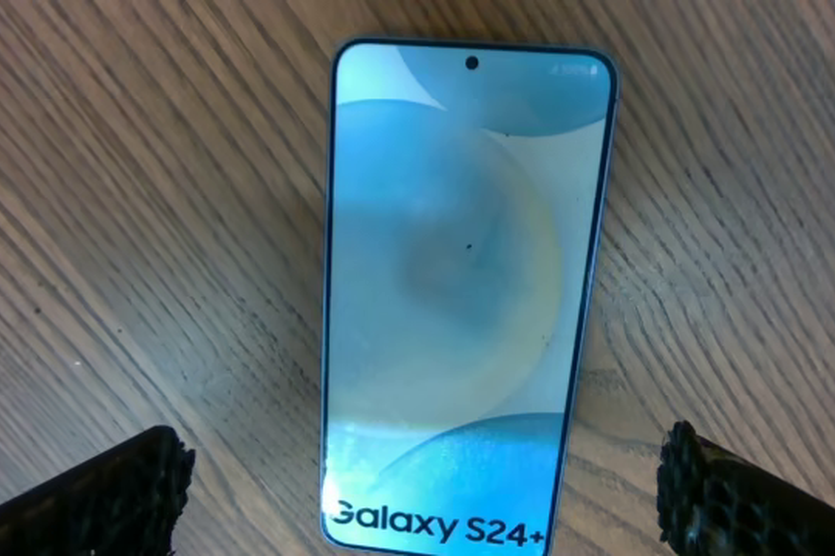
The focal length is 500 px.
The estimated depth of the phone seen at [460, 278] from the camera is 14.3 centimetres.
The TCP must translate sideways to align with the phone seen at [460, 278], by 0.9 centimetres right.
